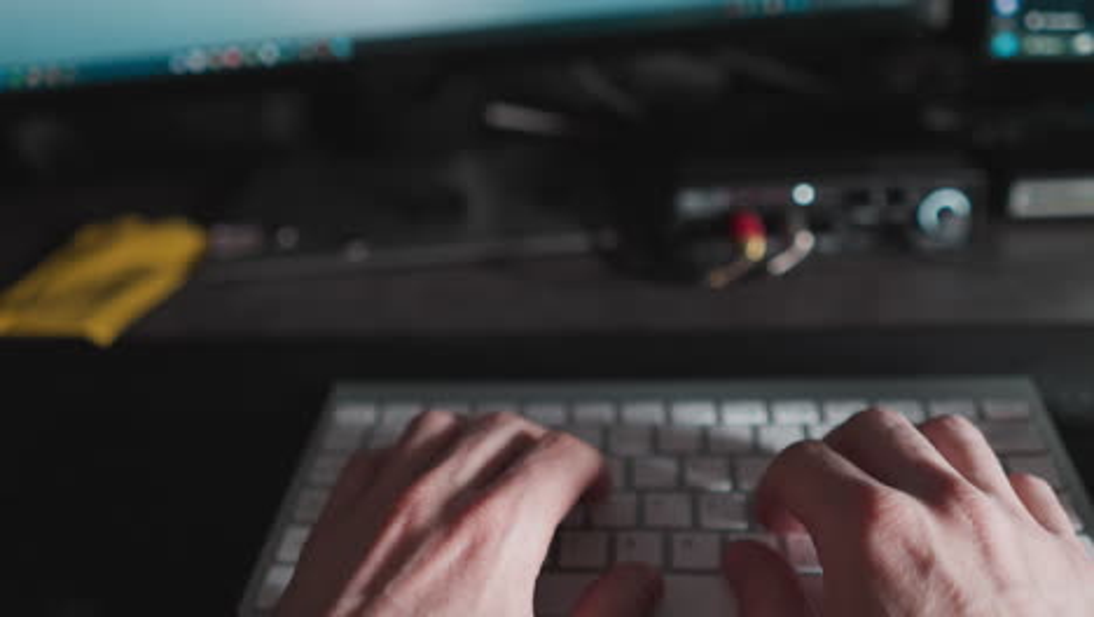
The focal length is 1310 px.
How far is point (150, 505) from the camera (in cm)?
50.9
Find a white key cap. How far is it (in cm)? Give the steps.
Position in the image: (1013, 438)
Edges: (980, 428), (1043, 445)
Size in pixels = √((1043 - 980)² + (445 - 428)²) = 65 px
Actual size ≈ 2.4 cm
Distance from the camera = focal length × actual size / size in pixels = 1310 × 2.4 / 65 = 48.4 cm
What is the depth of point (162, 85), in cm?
61.8
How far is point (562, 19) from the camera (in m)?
0.599
